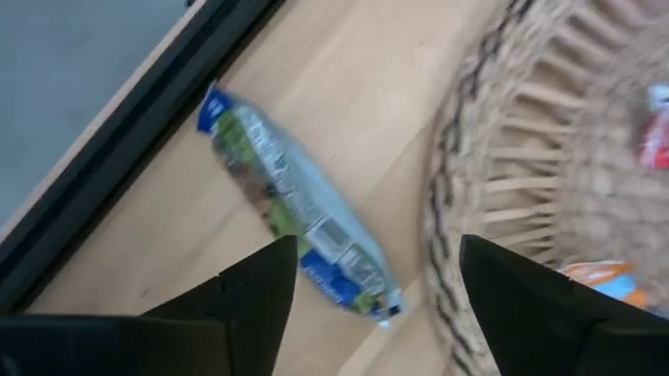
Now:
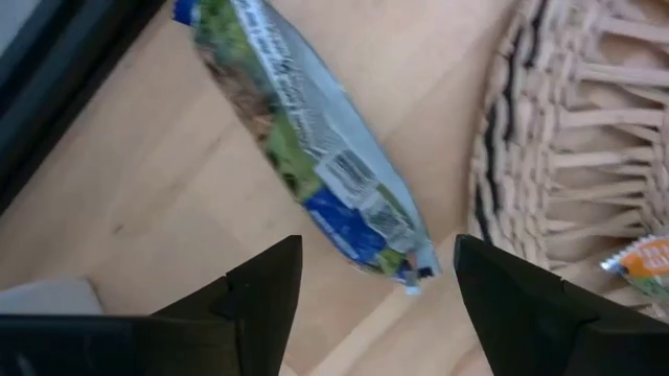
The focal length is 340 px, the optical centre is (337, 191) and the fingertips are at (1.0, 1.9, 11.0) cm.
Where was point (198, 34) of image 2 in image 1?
[216, 144]
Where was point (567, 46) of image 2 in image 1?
[481, 135]
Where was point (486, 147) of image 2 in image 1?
[433, 211]
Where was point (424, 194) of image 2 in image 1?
[390, 250]
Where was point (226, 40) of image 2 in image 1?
[238, 148]
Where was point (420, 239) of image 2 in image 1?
[389, 284]
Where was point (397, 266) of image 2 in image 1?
[371, 306]
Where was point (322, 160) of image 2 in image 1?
[311, 228]
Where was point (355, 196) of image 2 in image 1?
[337, 254]
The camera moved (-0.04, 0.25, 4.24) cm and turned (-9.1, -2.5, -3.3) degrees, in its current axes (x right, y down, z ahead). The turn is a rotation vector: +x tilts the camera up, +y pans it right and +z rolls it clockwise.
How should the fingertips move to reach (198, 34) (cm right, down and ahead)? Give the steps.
Same point in image 1: (216, 144)
Lens distortion: small
Corrected for the turn = (216, 144) rotated by (9.1, 2.5, 3.3) degrees = (233, 82)
Shift in y = 82 - 34 = 48 px
Pixels from centre = 82 - 191 = -109 px
Depth = (focal length × move down - pixels from centre × move ahead) / shift = (340 × 0.25 - (-109) × 4.24) / 48 = (85 - (-462.16)) / 48 = 547.16 / 48 = 11.4 cm
Right of the camera = (x - centre x) × depth / focal length = (198 - 337) × 11.4 / 340 = -4.7 cm
Down from the camera = (y - centre y) × depth / focal length = (34 - 191) × 11.4 / 340 = -5.3 cm
From the fingertips = (right, down, depth) - fingertips = (-4.7, -5.3, 11.4) - (1.0, 1.9, 11.0) = (-5.7, -7.2, 0.4) cm
Between the fingers? no
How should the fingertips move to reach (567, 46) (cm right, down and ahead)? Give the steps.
Same point in image 1: (481, 135)
Lens distortion: small
Corrected for the turn = (481, 135) rotated by (9.1, 2.5, 3.3) degrees = (510, 85)
Shift in x = 510 - 567 = -57 px
Pixels from centre = 510 - 337 = 173 px
Depth = (focal length × move right - pixels from centre × move ahead) / shift = (340 × (-0.04) - 173 × 4.24) / (-57) = (-13.6 - 733.52) / (-57) = -747.12 / (-57) = 13.1 cm
Right of the camera ≈ 9.0 cm
Down from the camera ≈ -5.7 cm
From the fingertips = (right, down, depth) - fingertips = (9.0, -5.7, 13.1) - (1.0, 1.9, 11.0) = (8.0, -7.6, 2.1) cm
Between the fingers? no
